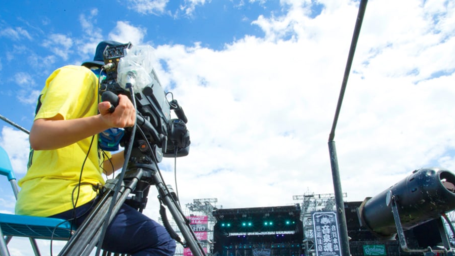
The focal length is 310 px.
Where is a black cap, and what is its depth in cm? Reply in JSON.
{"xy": [100, 53], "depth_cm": 151.2}
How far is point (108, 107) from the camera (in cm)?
104.3
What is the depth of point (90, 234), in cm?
99.3
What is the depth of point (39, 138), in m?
1.059
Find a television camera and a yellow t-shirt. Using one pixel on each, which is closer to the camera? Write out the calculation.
Television camera: pixel (146, 100), depth ≈ 135.6 cm
Yellow t-shirt: pixel (66, 160), depth ≈ 122.6 cm
Comparison: 122.6 < 135.6
Answer: yellow t-shirt
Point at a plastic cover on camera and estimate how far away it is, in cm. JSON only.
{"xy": [135, 68], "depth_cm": 124.6}
